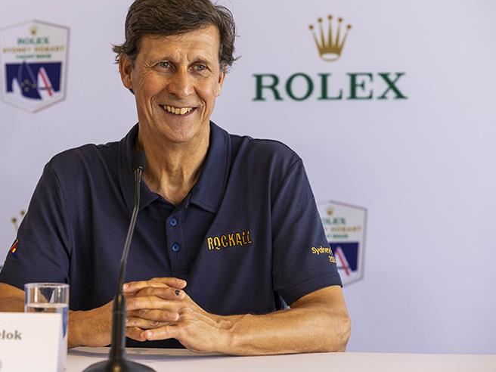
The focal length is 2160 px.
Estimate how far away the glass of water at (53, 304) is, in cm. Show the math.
Edge pixels: (59, 283), (57, 371)
True size ~ 13.6 cm
Size in the image = sqrt((59 - 57)**2 + (371 - 283)**2) = 88 px
Distance = focal length * true size / size in the image = 2160 * 13.6 / 88 = 333.8 cm
